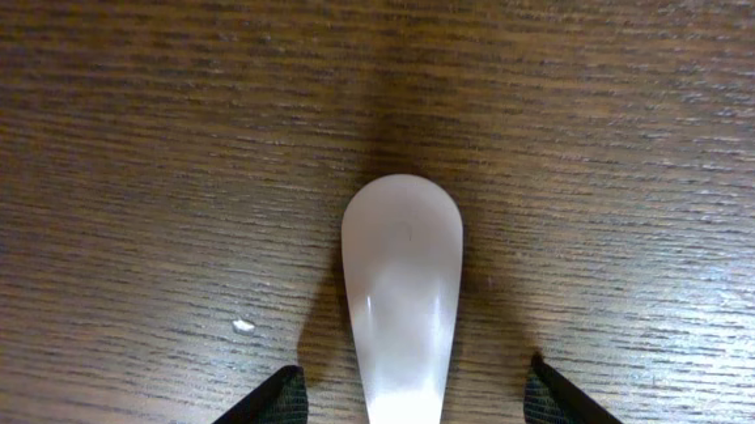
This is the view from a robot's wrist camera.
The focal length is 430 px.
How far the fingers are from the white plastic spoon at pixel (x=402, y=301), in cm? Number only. 3
